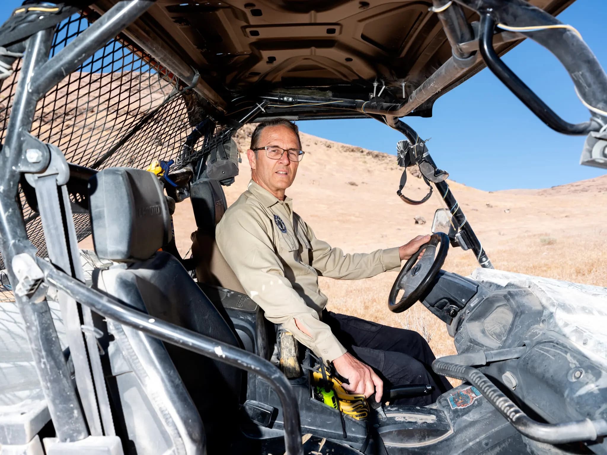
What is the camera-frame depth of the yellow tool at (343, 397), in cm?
207.6
